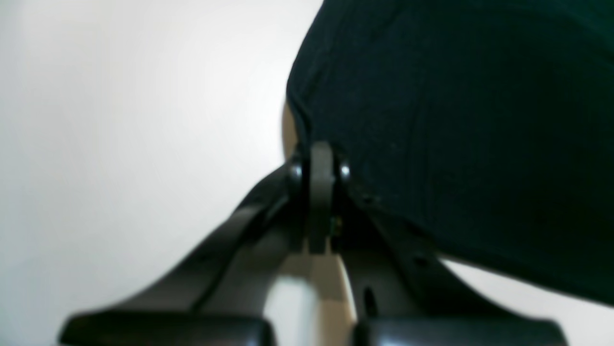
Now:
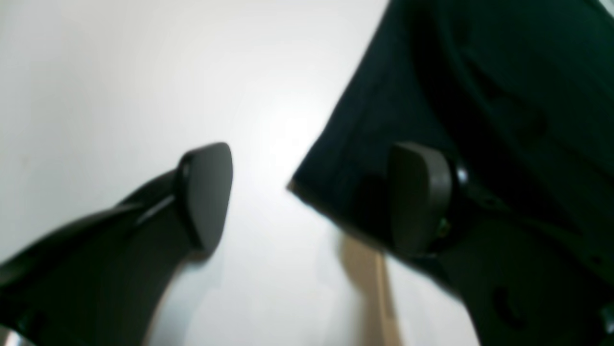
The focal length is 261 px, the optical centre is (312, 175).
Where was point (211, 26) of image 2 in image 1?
out of view
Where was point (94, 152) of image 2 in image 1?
out of view
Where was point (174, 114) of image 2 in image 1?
out of view
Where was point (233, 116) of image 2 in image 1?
out of view
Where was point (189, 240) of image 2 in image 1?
on the gripper
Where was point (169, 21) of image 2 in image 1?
out of view
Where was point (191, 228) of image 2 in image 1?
on the gripper
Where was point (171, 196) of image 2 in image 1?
on the gripper
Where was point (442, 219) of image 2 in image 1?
on the gripper
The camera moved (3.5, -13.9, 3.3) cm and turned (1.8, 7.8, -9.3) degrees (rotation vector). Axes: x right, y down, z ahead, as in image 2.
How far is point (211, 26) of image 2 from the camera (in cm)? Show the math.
Same point in image 1: out of view, so can't triangulate
Estimated depth ≈ 14.4 cm
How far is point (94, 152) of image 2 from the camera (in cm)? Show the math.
Same point in image 1: out of view, so can't triangulate
Estimated depth ≈ 11.1 cm
